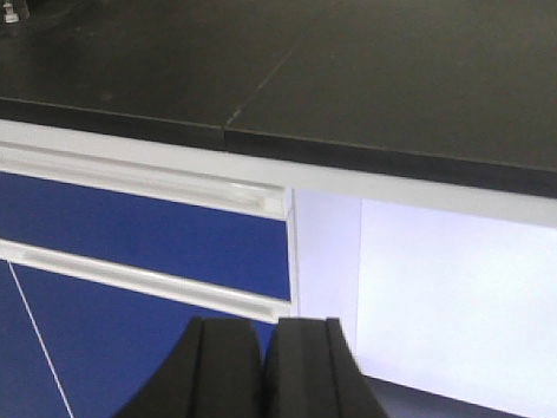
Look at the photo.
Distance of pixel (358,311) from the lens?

107.8 centimeters

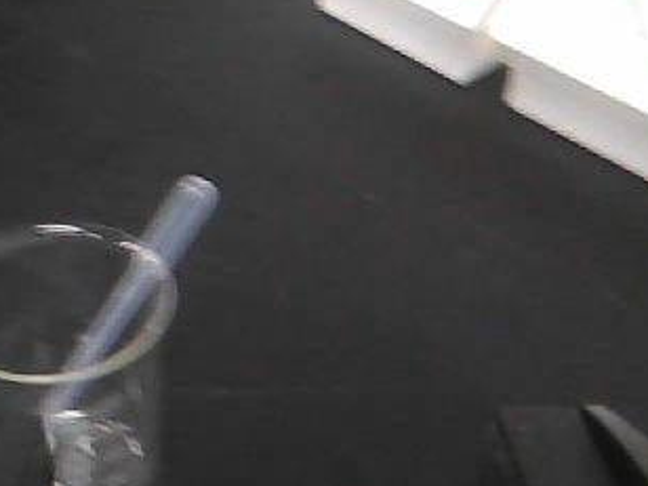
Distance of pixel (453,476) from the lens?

44.6 centimeters

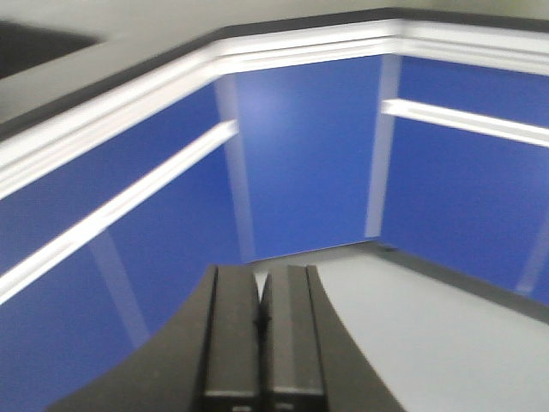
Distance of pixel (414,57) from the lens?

89.2 centimeters

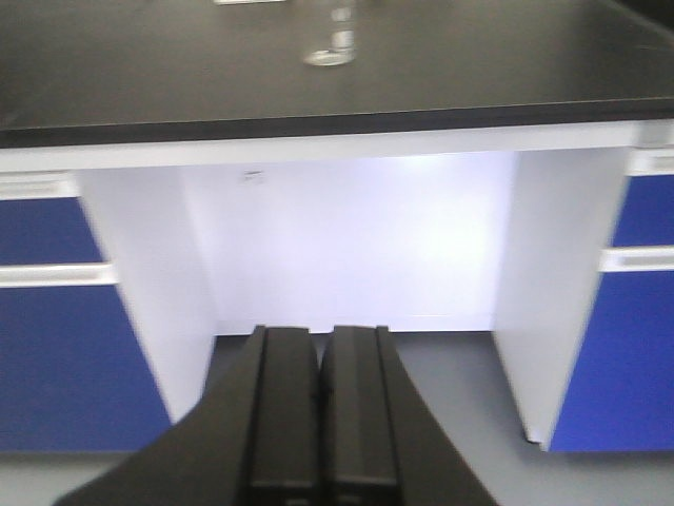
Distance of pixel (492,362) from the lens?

119.7 centimeters

